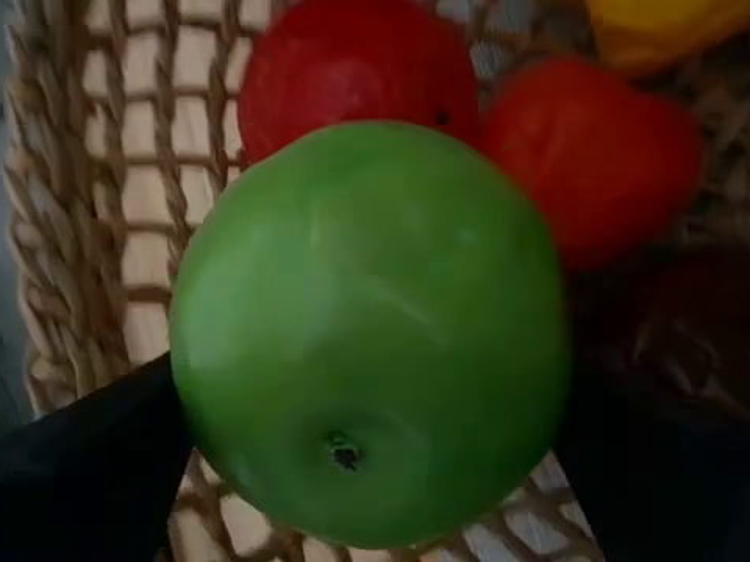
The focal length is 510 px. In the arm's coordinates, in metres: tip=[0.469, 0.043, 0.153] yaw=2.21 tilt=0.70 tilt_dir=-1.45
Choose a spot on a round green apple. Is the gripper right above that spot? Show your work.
Round green apple: pixel (367, 327)
Going straight down, the gripper lands at: (378, 373)
Error right in the picture ≈ 0.018 m (as if seen from straight overhead; perspective puts the point's pixel left of the landing spot)
Error up in the picture ≈ 0.014 m
Picture right, in the arm's axes = (cos(yaw), sin(yaw)) = (cos(2.21), sin(2.21)) = (-0.597, 0.803)
Picture up, in the arm's axes = (-sin(yaw), cos(yaw)) = (-0.803, -0.597)
Move = error right × picture right + error up × picture up = 0.018 × (-0.597, 0.803) + 0.014 × (-0.803, -0.597) = (-0.022, 0.006) m
New position = tip + move = (0.469, 0.043) + (-0.022, 0.006) = (0.447, 0.049) m
Length of the move = √((-0.022)² + 0.006²) = 0.023 m
Lined up (within 0.02 m)? 0.023 ≥ 0.02, so no
